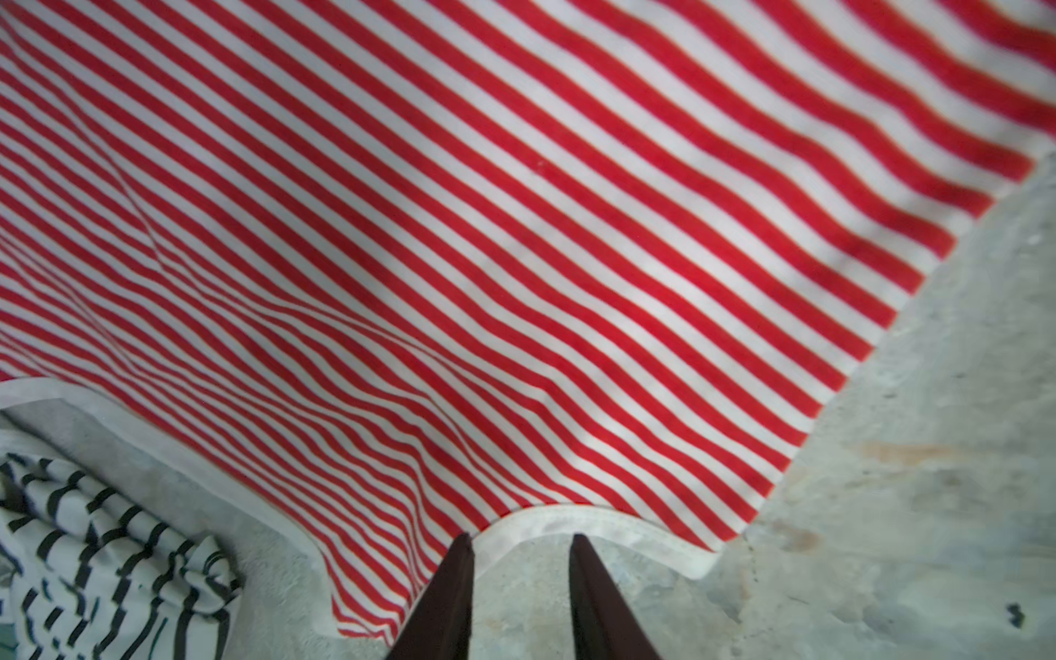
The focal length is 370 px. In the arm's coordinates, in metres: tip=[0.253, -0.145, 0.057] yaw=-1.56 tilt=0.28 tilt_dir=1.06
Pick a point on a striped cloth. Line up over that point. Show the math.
Striped cloth: at (474, 259)
Spot straight below the gripper: (554, 434)
Offset right in the picture ≈ -0.028 m
Offset up in the picture ≈ 0.059 m
Picture right, in the arm's axes = (cos(yaw), sin(yaw)) = (cos(-1.56), sin(-1.56)) = (0.011, -1.000)
Picture up, in the arm's axes = (-sin(yaw), cos(yaw)) = (1.000, 0.011)
Move = offset right · picture right + offset up · picture up = -0.028 · (0.011, -1.000) + 0.059 · (1.000, 0.011) = (0.059, 0.029) m
New position = tip + move = (0.253, -0.145) + (0.059, 0.029) = (0.312, -0.116) m
Length of the move = √(0.059² + 0.029²) = 0.066 m
Lined up already (within 0.02 m)? 0.066 ≥ 0.02, so no
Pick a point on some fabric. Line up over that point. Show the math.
Fabric: at (115, 589)
Spot straight below the gripper: (554, 434)
Offset right in the picture ≈ -0.237 m
Offset up in the picture ≈ -0.111 m
Picture right, in the arm's axes = (cos(yaw), sin(yaw)) = (cos(-1.56), sin(-1.56)) = (0.011, -1.000)
Picture up, in the arm's axes = (-sin(yaw), cos(yaw)) = (1.000, 0.011)
Move = offset right · picture right + offset up · picture up = -0.237 · (0.011, -1.000) + (-0.111) · (1.000, 0.011) = (-0.114, 0.236) m
New position = tip + move = (0.253, -0.145) + (-0.114, 0.236) = (0.139, 0.091) m
Length of the move = √((-0.114)² + 0.236²) = 0.262 m
Lined up already (within 0.02 m)? 0.262 ≥ 0.02, so no
